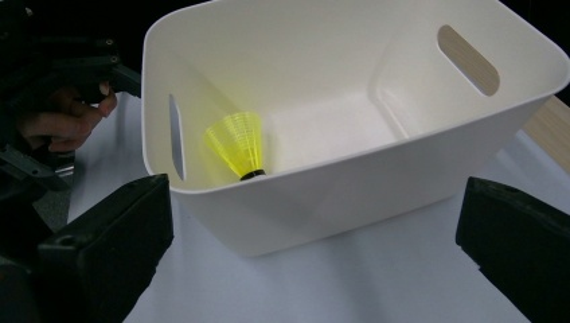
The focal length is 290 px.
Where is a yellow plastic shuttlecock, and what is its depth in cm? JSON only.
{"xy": [231, 136], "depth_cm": 29.0}
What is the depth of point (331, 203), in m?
0.195
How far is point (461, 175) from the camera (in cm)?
23.2
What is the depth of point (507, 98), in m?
0.217
